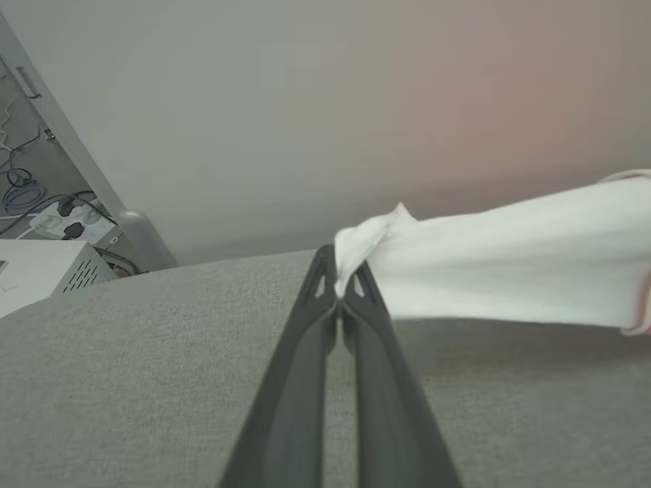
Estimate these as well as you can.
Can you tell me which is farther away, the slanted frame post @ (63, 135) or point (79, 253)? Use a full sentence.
Comparing how far the slanted frame post @ (63, 135) and point (79, 253) are from the camera, the farther is point (79, 253).
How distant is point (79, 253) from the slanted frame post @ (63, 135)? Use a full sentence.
The Euclidean distance from the slanted frame post @ (63, 135) to point (79, 253) measures 23.9 cm.
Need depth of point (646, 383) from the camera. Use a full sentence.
As far as I can tell, point (646, 383) is 18.4 cm from the camera.
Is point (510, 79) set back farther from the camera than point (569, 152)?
no
